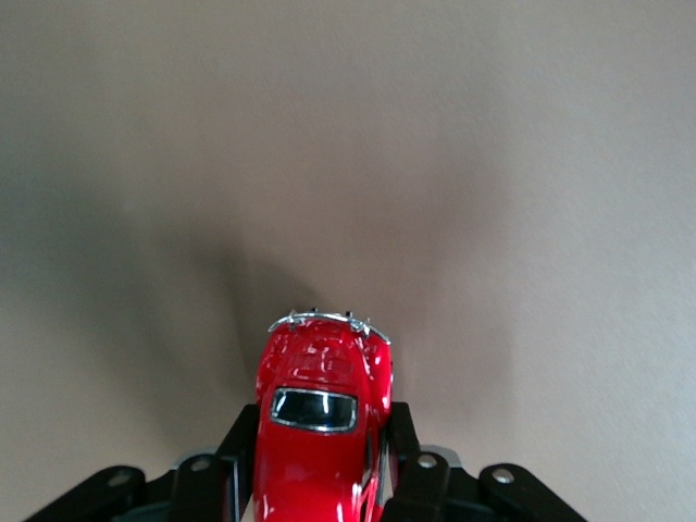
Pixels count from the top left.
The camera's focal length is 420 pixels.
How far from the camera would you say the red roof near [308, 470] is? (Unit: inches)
Approximately 4.6 in
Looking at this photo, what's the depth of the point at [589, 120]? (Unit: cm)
Approximately 13.1 cm
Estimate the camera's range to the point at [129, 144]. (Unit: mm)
Approximately 159 mm
